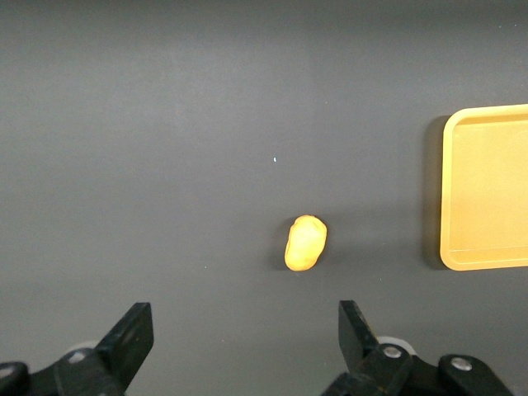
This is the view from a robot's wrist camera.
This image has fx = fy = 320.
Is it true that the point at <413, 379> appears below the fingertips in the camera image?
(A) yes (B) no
A
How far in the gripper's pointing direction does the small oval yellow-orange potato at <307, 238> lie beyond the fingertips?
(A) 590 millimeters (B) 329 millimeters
B
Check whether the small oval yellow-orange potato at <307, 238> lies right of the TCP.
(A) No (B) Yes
B
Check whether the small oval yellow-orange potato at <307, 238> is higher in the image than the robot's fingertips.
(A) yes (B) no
A
